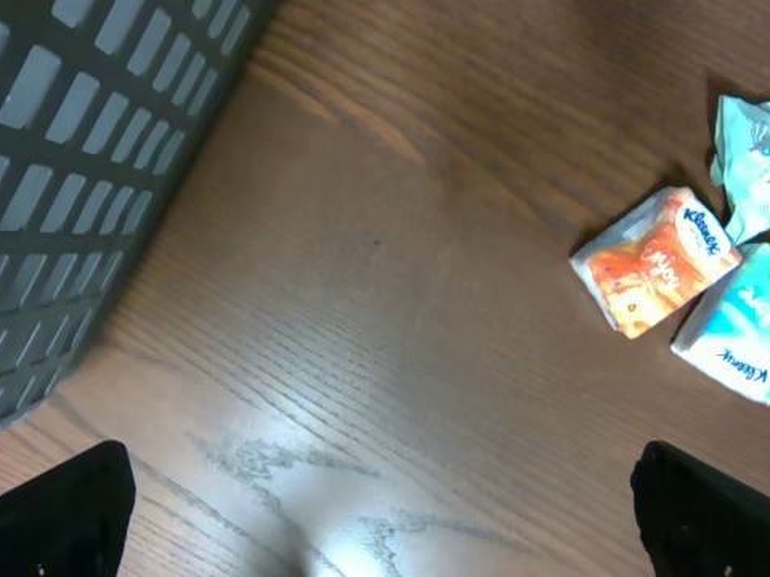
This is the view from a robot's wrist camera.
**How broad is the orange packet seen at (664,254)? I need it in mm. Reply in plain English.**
74mm wide.

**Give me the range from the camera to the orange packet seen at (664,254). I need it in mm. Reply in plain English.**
Maybe 271mm.

